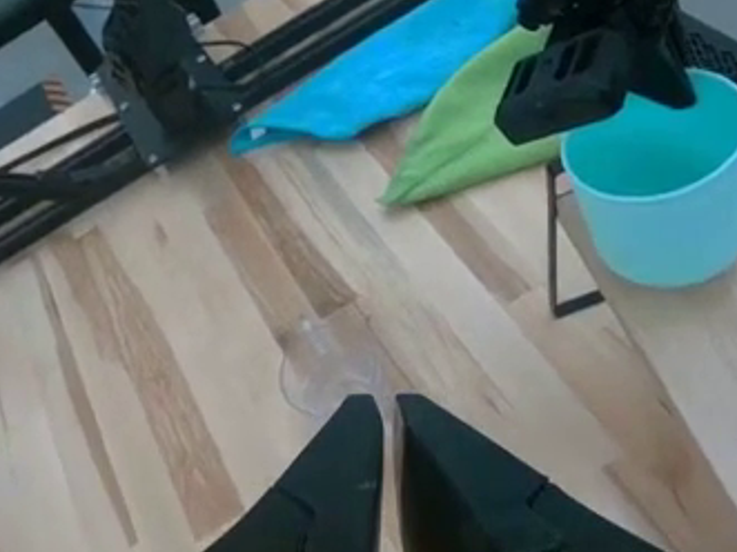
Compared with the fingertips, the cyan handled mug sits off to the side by 0.16 metres right.
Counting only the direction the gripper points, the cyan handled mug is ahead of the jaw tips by 0.30 metres.
